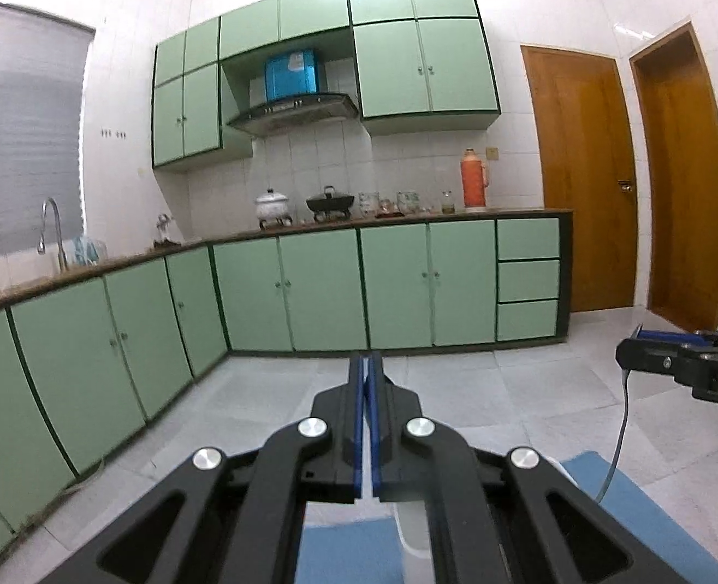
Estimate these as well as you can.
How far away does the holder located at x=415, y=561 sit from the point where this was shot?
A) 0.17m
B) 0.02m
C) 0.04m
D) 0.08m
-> A)
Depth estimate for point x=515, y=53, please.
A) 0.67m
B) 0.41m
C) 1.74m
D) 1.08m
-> C)
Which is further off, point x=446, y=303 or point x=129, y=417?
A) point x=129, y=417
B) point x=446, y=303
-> B)
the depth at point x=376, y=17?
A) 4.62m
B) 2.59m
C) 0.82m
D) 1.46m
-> D)
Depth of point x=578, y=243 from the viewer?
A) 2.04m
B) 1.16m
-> A)
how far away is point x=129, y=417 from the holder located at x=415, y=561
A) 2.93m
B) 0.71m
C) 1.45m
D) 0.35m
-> C)
